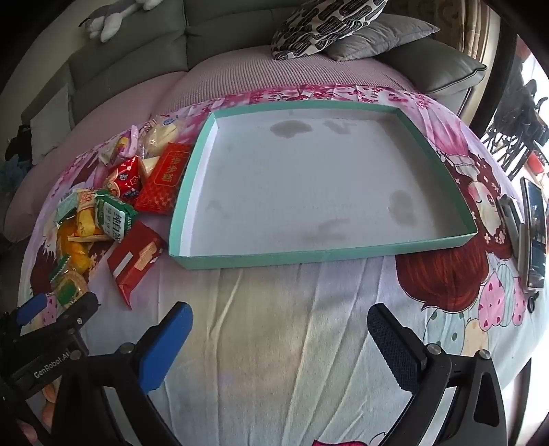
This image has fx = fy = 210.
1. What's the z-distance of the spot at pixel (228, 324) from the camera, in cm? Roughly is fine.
15 centimeters.
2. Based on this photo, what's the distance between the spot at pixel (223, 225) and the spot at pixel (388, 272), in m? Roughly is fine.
0.16 meters.
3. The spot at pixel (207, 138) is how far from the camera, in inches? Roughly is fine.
9 inches.
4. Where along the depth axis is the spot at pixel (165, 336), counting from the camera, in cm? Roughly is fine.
8 centimeters.
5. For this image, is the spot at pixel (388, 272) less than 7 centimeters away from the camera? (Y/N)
N.
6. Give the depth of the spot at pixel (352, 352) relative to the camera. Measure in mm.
137 millimeters.
